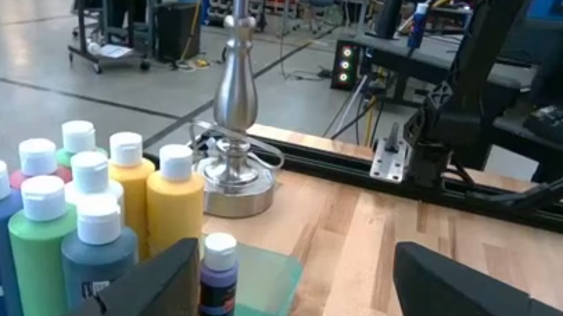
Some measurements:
Point (497, 185) — depth? Round it. Tell me briefly. In this image, the depth of point (497, 185) is roughly 0.76 meters.
Along the viewing direction, how far away is point (262, 75)? Round it. Tell me briefly. From where the picture was taken, point (262, 75) is about 4.43 meters away.
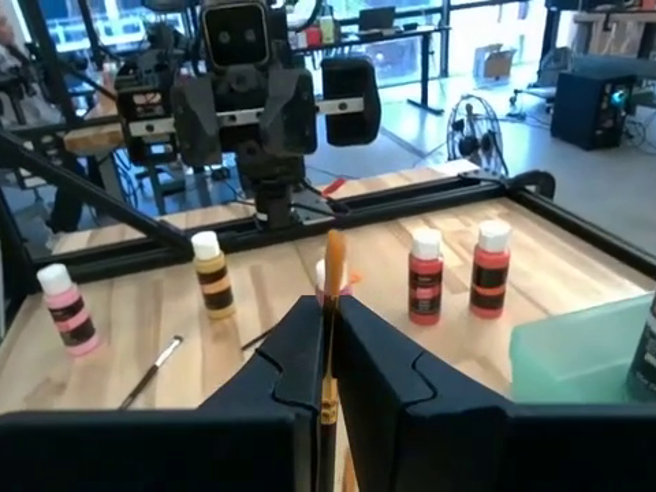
Point (477, 38) — depth? Round it. Tell me briefly. In this image, the depth of point (477, 38) is roughly 4.81 meters.
Along the viewing direction, how far away is point (391, 70)? Round it. Tell me briefly. From where the picture was taken, point (391, 70) is about 4.83 meters away.
